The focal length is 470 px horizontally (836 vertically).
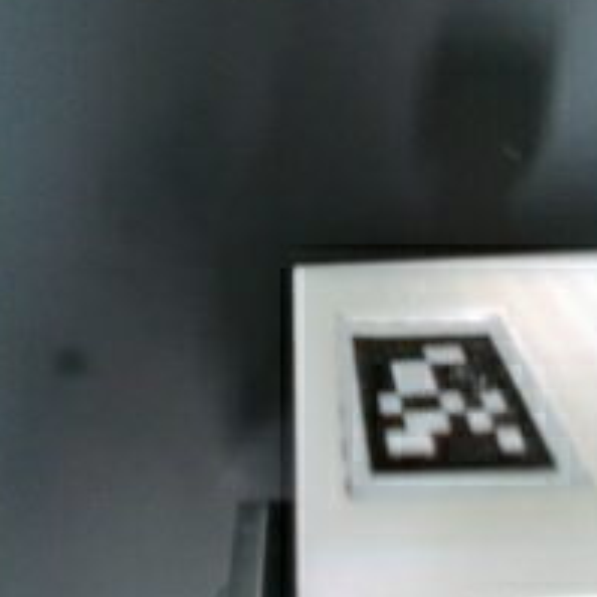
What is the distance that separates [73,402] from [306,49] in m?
0.06

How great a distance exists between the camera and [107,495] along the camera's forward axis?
9.2 cm

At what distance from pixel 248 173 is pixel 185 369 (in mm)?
24

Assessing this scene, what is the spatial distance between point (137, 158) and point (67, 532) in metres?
0.04

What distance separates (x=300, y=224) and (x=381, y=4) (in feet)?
0.08

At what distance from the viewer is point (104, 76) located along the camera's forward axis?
0.08m

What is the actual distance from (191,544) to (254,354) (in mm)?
26

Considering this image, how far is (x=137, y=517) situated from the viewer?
9.4cm

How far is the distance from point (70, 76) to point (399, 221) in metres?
0.06

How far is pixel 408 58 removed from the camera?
0.262ft

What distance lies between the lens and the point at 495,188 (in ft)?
0.28

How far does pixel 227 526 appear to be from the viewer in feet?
0.31

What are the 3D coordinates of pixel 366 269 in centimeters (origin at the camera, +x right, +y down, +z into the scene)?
(1.2, -0.3, 8.6)

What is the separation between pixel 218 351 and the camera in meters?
0.09

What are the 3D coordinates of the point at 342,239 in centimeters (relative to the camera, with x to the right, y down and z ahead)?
(0.8, -0.6, 8.5)

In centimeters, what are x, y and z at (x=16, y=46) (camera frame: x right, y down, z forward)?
(-4.4, -2.2, 7.5)

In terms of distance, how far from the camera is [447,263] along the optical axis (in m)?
0.09

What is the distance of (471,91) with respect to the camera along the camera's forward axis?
0.08 meters
